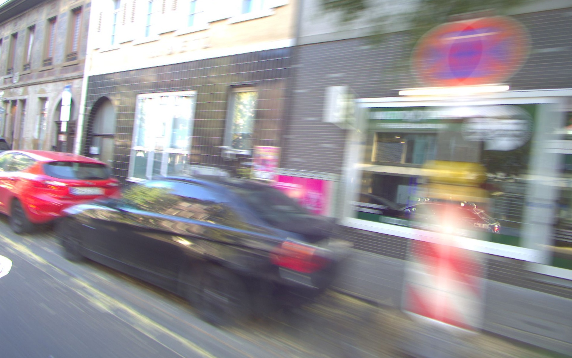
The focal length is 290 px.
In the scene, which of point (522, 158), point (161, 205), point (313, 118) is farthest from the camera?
point (522, 158)

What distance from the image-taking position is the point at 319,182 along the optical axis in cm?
612

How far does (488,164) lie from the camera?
9237mm

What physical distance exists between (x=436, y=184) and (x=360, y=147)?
15.5 feet

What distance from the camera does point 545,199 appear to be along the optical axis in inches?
199

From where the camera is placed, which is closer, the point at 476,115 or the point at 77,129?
the point at 476,115

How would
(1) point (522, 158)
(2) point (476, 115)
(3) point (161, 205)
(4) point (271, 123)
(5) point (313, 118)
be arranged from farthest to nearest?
(1) point (522, 158)
(4) point (271, 123)
(5) point (313, 118)
(3) point (161, 205)
(2) point (476, 115)

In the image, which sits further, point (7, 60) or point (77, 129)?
point (7, 60)

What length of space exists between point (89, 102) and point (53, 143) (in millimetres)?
3697

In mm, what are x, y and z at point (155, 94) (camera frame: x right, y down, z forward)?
(-4518, -3035, 10072)

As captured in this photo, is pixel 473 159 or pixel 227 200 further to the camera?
pixel 473 159

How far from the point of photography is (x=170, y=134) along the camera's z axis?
9.59 m

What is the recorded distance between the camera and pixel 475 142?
527 cm

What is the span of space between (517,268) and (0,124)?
24728mm

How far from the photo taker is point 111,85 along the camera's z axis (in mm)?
11489

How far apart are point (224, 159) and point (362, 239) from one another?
4.34 metres

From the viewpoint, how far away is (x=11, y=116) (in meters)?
16.8

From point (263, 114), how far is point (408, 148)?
5235mm

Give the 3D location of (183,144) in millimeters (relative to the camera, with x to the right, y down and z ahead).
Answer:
(-3292, -1278, 9302)

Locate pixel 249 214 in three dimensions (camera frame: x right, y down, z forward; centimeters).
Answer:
(-37, 26, 288)

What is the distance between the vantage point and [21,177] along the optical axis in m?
5.30

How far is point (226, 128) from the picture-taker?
849 centimetres

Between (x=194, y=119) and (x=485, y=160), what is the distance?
30.2 ft
